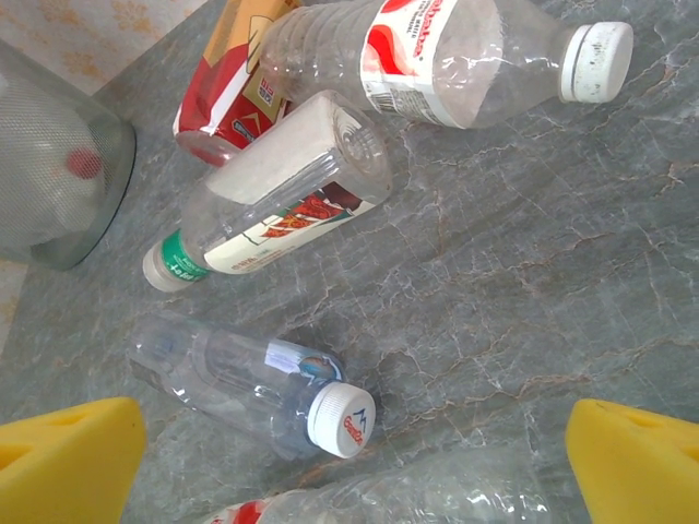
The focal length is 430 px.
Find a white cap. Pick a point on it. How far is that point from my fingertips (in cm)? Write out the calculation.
Where the fingertips would meet: pixel (355, 418), depth ≈ 9.3 cm
White cap: pixel (601, 48), depth ≈ 17.0 cm
Ahead = object depth - fingertip depth = 17.0 - 9.3 = 7.7 cm
Right of the fingertips ≈ 9.9 cm
Down from the fingertips ≈ -12.0 cm
Total distance = sqrt(ahead^2 + right^2 + down^2) = sqrt(7.7^2 + 9.9^2 + (-12.0)^2) = 17.4 cm
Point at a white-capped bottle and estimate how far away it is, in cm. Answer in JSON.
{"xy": [448, 62], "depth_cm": 20.0}
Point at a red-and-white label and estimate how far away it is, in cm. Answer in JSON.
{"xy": [406, 30], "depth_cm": 21.3}
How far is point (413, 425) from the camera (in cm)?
21.3
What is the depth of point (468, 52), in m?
0.196
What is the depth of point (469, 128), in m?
0.234
